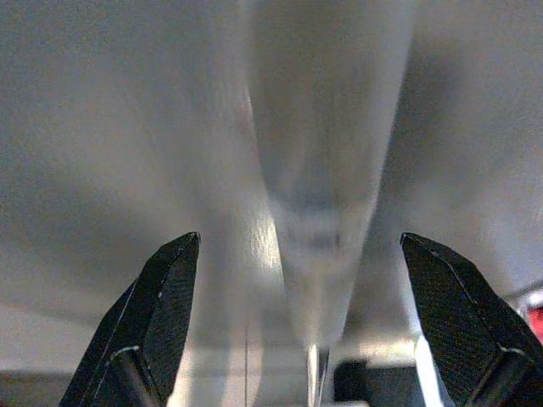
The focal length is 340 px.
> Next, the distance between the surface at (412, 240) and the surface at (142, 318).
A) 3.6 cm
B) 7.8 cm
C) 16.9 cm
B
> What depth would a depth sensor at the camera report for the surface at (435, 271)?
A) 13.2 cm
B) 18.8 cm
C) 26.9 cm
D) 9.3 cm
D
> Measure the surface at (412, 248) to the surface at (512, 328), straight line.
A) 3.8 cm
B) 6.7 cm
A
> How far away from the viewer does the surface at (468, 307) sit?
A) 5.3 cm
B) 7.7 cm
B
> How far off is the surface at (468, 307) from the surface at (422, 242)?
A) 1.5 cm
B) 9.3 cm
C) 2.7 cm
D) 5.0 cm
C
